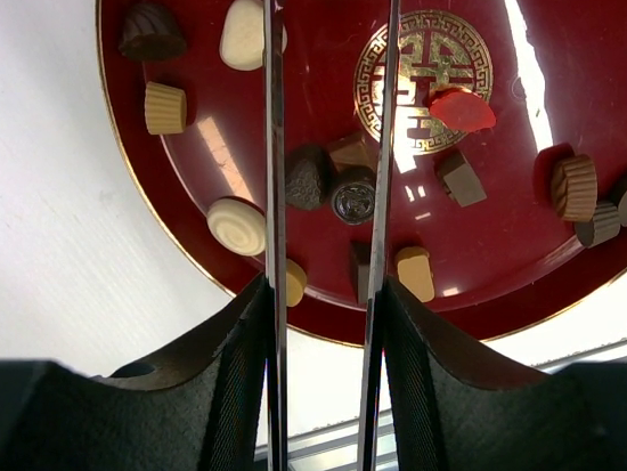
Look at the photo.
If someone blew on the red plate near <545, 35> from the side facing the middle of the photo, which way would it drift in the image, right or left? right
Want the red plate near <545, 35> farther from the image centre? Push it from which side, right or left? left
